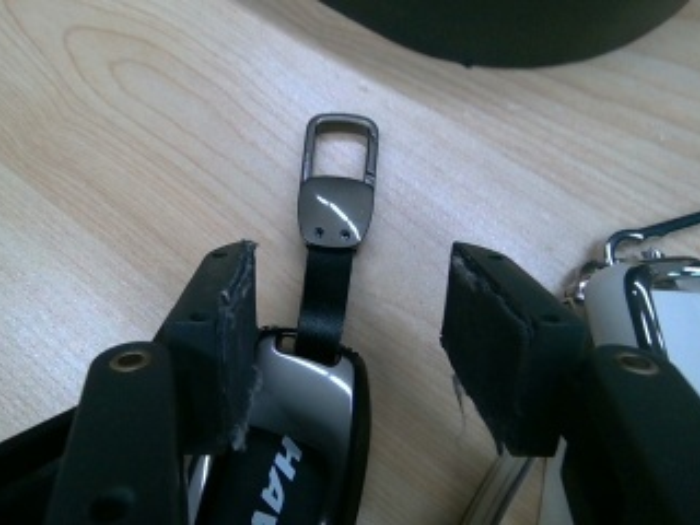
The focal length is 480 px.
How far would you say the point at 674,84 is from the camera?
150mm

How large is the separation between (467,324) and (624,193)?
0.080 meters

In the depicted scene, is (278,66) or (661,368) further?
(278,66)

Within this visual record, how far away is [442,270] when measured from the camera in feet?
0.434

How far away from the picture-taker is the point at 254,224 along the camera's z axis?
13.4 centimetres

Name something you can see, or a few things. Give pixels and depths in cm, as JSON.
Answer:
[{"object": "black car key fob", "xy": [302, 438], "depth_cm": 10.3}, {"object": "white fob", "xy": [692, 318], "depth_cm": 11.4}]

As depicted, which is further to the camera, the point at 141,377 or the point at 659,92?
the point at 659,92

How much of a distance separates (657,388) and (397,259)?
76 mm

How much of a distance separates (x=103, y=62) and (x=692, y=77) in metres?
0.182

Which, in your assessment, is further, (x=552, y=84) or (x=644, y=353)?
(x=552, y=84)

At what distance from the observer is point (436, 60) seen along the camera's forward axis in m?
0.150

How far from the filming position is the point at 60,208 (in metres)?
0.133

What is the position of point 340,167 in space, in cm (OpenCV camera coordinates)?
(-0.3, -2.8, 13.9)

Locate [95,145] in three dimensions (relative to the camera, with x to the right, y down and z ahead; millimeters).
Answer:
(-78, -36, 138)

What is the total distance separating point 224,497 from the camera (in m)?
0.092

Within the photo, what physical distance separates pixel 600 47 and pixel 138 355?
15.2 cm

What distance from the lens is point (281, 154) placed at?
140mm

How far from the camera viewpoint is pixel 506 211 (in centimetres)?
13.8
